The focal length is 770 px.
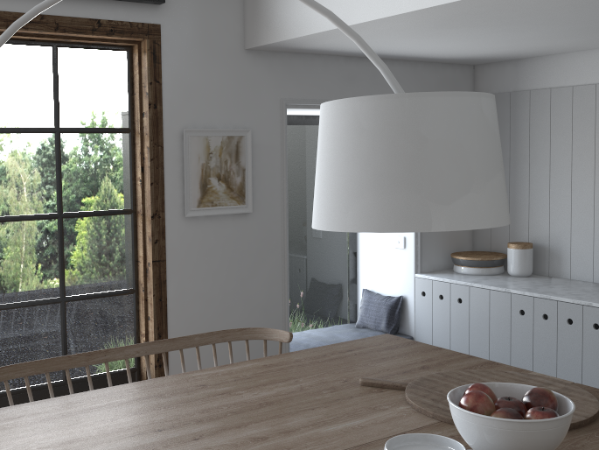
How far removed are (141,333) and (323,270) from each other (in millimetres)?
1735

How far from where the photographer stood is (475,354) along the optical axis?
16.0 feet

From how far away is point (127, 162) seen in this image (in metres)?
4.07

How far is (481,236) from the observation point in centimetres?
549

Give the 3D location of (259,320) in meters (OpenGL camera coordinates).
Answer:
(-0.23, -0.55, -4.48)

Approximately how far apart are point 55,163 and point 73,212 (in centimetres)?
27

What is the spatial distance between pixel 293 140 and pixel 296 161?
0.15m

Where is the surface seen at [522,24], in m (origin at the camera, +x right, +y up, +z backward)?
(1.04, 0.95, -3.71)

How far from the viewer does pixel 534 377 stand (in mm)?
2775

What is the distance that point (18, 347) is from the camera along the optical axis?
3.78 meters

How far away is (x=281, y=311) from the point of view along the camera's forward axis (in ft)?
15.0

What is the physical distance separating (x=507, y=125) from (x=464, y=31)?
1528 mm

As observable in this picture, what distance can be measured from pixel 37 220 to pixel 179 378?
1432mm

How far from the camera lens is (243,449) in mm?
2149

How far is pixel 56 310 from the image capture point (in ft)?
12.7

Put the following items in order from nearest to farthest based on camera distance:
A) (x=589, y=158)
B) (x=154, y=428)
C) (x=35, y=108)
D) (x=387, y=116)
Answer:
(x=387, y=116) < (x=154, y=428) < (x=35, y=108) < (x=589, y=158)

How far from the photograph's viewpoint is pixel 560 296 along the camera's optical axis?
440 centimetres

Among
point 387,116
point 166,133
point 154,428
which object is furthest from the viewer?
point 166,133

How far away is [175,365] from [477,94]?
2899 mm

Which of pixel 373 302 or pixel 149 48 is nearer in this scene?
pixel 149 48

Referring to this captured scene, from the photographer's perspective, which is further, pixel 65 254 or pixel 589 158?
pixel 589 158

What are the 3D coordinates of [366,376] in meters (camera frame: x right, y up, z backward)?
(0.24, -0.55, -2.85)

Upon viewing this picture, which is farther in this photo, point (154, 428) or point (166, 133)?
point (166, 133)
